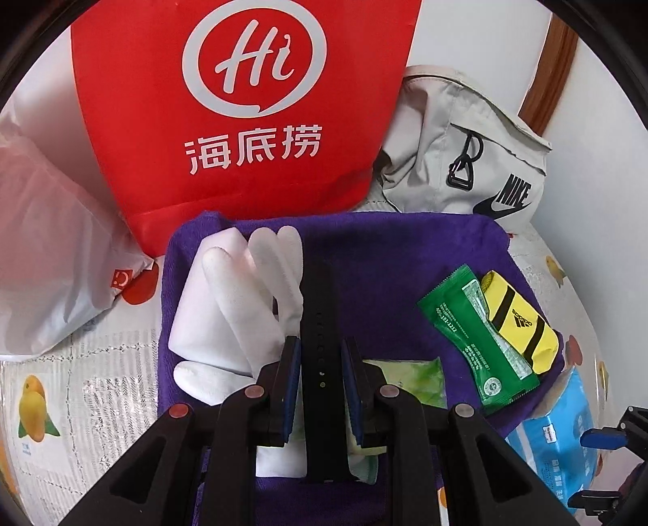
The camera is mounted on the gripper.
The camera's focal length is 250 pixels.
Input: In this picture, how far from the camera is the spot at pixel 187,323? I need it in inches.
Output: 4.3 inches
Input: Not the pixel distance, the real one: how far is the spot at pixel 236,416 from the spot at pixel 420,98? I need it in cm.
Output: 26.9 centimetres
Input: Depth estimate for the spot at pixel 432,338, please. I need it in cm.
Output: 18.6 centimetres
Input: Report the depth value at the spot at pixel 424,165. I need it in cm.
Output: 21.7 centimetres
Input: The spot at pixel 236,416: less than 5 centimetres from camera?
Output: No
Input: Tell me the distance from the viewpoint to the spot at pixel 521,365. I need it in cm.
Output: 14.1 centimetres
